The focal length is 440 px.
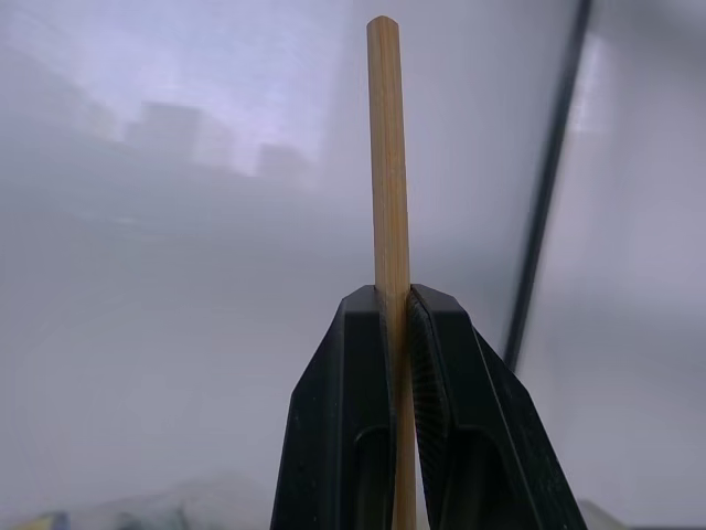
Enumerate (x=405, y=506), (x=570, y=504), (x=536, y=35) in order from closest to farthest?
(x=570, y=504)
(x=405, y=506)
(x=536, y=35)

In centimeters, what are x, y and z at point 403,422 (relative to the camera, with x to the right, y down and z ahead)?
(1.0, 3.2, 9.1)

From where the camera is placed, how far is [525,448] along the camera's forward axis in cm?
6.0

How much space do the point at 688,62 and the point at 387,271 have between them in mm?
969

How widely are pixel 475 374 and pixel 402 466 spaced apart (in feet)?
0.113

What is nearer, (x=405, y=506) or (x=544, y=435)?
(x=544, y=435)

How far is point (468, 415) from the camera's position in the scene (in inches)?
2.46

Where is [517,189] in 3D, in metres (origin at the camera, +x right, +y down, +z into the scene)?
(0.280, -0.132, 0.743)

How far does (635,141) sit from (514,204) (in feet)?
0.839

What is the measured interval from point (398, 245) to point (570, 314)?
781 millimetres

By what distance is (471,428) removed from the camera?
0.201ft

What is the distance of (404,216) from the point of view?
0.099m

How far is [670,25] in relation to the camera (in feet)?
2.493

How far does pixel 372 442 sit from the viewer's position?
5.9 cm

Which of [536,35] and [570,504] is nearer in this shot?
[570,504]

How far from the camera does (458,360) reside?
0.070 m

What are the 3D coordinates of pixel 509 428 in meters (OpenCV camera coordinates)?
(0.022, 0.023, 0.062)

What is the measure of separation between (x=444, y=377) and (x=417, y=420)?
0.015 metres

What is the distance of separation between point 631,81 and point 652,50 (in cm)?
6.5

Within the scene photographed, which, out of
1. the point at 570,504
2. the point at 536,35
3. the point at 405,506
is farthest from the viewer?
the point at 536,35

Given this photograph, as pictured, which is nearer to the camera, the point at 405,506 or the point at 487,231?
the point at 405,506

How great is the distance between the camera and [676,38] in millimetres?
763

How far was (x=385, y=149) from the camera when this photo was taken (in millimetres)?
101
